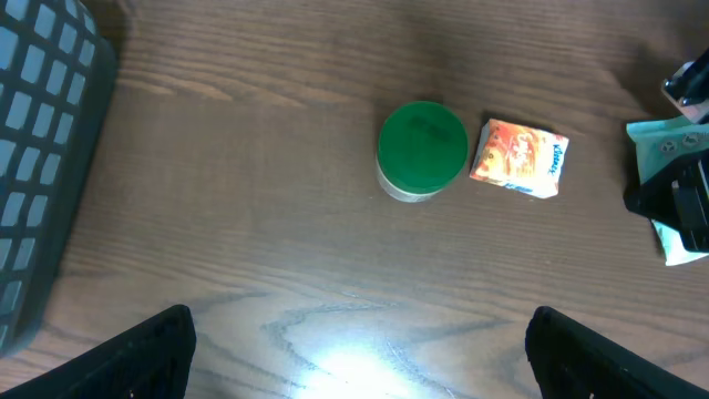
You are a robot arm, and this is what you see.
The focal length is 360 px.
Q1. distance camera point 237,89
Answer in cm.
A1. about 35.6 centimetres

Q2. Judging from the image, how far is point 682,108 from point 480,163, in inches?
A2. about 5.7 inches

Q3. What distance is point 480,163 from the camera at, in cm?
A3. about 31.7 centimetres

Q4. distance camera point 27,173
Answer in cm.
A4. about 27.5 centimetres

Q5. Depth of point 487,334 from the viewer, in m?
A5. about 0.325 metres

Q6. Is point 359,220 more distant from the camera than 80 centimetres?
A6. no

